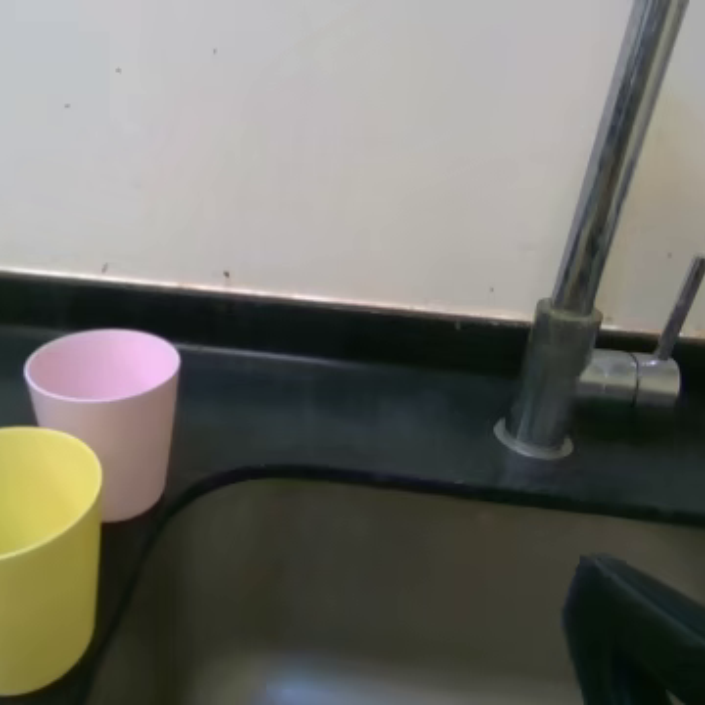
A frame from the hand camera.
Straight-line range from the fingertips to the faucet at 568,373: 33.2 cm.
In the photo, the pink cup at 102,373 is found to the left of the gripper.
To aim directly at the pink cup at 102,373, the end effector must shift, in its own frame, down.
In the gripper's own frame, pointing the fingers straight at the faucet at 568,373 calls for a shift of 17.5 cm right and 10.9 cm down.
